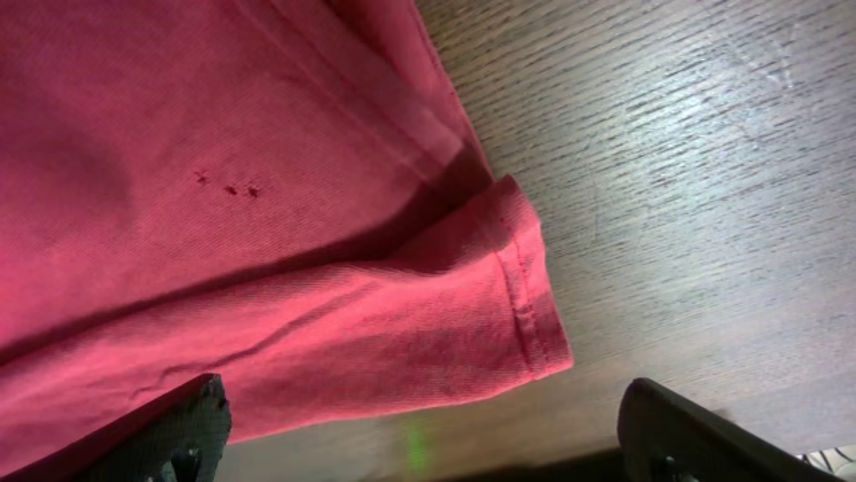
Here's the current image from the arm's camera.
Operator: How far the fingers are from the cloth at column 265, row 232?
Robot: From the fingertips, the distance to the cloth at column 265, row 232 comes to 7.4 cm.
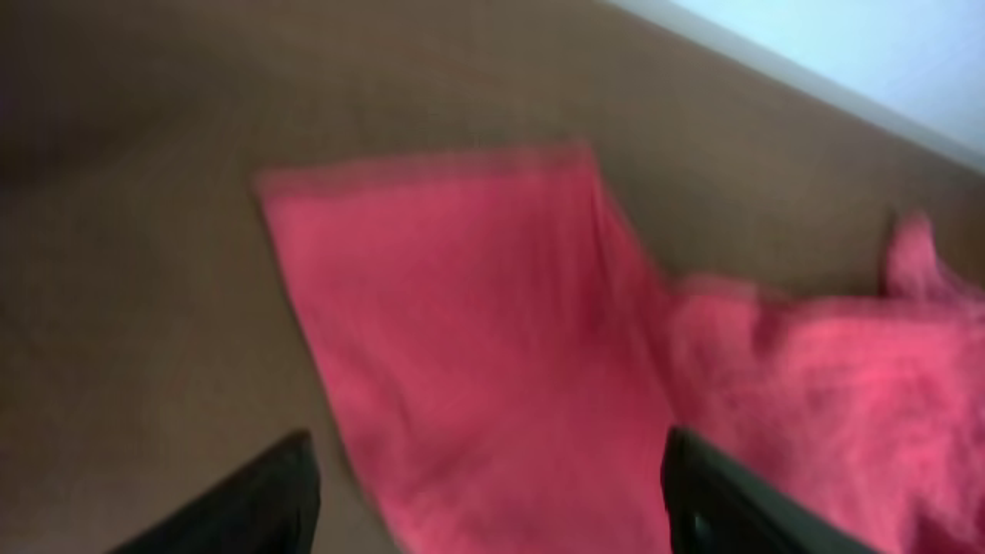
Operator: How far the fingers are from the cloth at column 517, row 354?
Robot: From the fingertips, the distance to the cloth at column 517, row 354 comes to 17.7 cm.
